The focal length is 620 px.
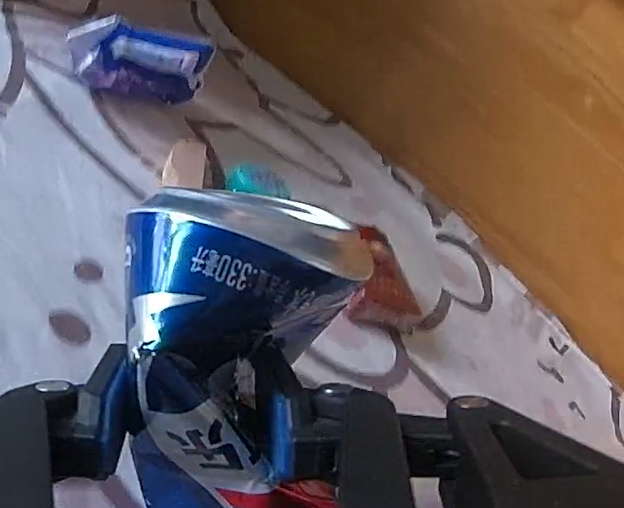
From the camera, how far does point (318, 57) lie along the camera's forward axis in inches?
28.45

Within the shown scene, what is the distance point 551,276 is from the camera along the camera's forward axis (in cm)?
63.3

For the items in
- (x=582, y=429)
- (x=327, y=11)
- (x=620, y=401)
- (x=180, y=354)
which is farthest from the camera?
(x=327, y=11)

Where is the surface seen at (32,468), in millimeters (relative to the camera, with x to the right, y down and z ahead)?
(-36, 29, 73)

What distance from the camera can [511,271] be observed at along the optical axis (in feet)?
2.141

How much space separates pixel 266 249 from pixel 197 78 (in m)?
0.428

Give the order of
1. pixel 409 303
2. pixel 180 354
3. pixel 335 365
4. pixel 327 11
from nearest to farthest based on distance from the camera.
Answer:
pixel 180 354
pixel 335 365
pixel 409 303
pixel 327 11

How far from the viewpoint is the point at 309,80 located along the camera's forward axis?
2.406ft

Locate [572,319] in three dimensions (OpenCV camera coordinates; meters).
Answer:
(0.282, 0.072, 0.626)

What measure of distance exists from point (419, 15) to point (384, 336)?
400mm

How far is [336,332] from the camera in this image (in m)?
0.396

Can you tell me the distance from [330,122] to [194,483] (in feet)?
2.003

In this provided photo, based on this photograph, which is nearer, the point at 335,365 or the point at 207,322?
the point at 207,322

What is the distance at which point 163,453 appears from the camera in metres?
0.122

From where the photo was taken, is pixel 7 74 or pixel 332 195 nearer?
pixel 7 74

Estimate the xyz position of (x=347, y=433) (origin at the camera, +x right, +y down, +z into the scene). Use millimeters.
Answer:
(6, 27, 91)

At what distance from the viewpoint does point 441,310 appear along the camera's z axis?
0.521 m

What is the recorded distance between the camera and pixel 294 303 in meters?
0.127

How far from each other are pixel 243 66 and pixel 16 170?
452mm

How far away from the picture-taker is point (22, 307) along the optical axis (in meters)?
0.248

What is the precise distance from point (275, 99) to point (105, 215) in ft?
1.274

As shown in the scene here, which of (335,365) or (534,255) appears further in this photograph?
(534,255)

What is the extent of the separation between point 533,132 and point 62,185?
0.482 meters
